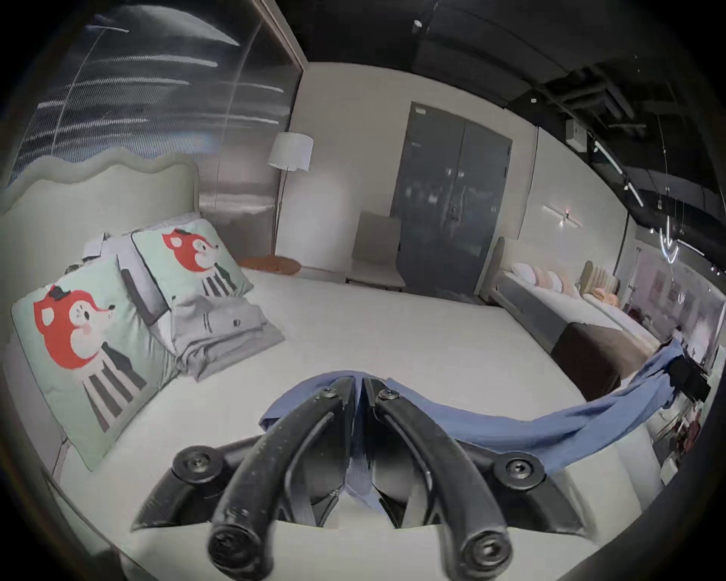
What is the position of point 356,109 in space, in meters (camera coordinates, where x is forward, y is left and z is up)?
(1.923, 0.077, 2.108)

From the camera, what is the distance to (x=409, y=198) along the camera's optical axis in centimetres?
237.0

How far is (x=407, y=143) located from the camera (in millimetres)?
2096

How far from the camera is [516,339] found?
869mm

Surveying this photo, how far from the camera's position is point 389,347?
2.309 feet

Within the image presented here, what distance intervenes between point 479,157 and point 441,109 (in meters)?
0.77

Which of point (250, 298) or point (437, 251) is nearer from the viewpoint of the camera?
point (250, 298)

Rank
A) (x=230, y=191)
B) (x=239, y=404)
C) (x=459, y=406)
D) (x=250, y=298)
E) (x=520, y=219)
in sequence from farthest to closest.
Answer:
(x=520, y=219), (x=230, y=191), (x=250, y=298), (x=459, y=406), (x=239, y=404)

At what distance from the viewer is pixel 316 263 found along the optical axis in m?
2.65

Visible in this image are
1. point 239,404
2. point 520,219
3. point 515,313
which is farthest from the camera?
point 520,219

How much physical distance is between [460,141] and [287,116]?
209.2 centimetres

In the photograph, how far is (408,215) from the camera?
2455 mm

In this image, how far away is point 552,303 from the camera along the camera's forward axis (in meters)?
1.62

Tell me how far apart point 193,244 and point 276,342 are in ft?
1.60

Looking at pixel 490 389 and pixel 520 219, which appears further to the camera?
pixel 520 219

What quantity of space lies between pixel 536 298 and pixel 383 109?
8.896ft

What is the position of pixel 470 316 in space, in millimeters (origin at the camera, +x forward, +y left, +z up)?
(1021, -553, -138)

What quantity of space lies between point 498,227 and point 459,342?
8.095 ft

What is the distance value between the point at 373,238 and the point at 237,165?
1309 mm

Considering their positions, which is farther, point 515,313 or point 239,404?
point 515,313

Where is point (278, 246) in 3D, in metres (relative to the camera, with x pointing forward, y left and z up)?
(2.542, 1.074, 0.547)

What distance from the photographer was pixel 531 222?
94.14 inches

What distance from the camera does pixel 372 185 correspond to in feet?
7.57
